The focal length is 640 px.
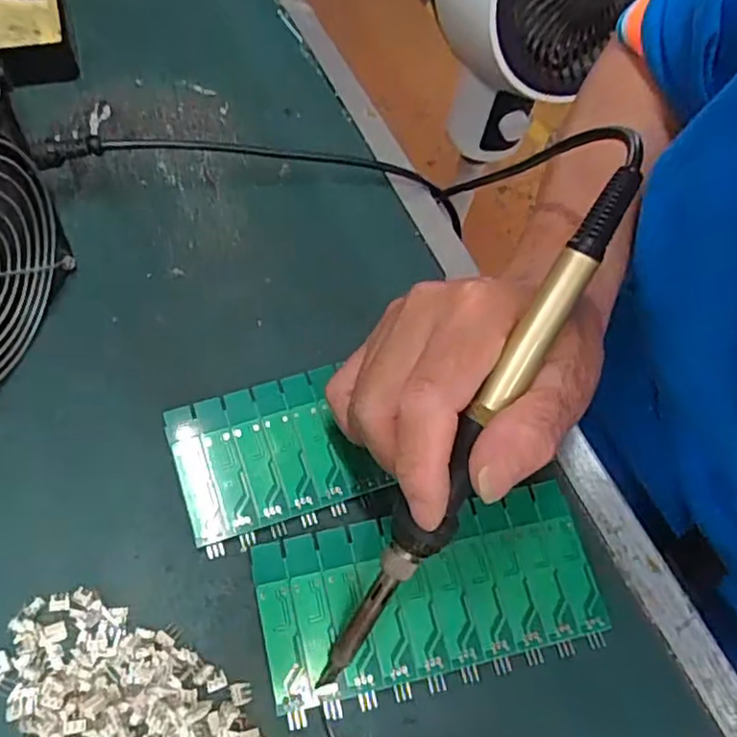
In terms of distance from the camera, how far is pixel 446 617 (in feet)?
0.866

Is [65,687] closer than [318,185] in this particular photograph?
Yes

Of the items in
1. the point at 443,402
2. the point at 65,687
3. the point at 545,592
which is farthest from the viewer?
the point at 545,592

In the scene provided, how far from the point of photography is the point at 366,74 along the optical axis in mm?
1670

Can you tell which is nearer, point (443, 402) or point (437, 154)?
point (443, 402)

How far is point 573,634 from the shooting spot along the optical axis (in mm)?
270

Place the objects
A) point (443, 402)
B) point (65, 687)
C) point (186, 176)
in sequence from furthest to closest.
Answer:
point (186, 176)
point (65, 687)
point (443, 402)

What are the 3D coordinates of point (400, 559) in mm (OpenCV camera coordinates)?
(11, 69, 233)

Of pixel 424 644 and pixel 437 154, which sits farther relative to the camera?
pixel 437 154

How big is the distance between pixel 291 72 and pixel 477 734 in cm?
39.9

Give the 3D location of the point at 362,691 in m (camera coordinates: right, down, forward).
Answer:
(-0.003, 0.125, 0.249)

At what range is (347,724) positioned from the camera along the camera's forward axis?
24.5cm

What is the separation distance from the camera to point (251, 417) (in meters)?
0.293

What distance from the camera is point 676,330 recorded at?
0.998 feet

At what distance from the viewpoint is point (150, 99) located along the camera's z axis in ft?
1.323

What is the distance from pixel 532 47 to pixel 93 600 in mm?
598

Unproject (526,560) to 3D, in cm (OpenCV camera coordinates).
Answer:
(6.6, 8.2, 27.9)

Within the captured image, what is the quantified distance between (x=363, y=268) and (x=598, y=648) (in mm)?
219

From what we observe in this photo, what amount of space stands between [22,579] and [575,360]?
23.3 cm

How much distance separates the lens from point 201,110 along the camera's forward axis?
0.404 meters

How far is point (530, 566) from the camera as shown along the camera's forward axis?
278 millimetres

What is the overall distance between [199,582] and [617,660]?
175mm

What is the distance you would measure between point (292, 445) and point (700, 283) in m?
0.186
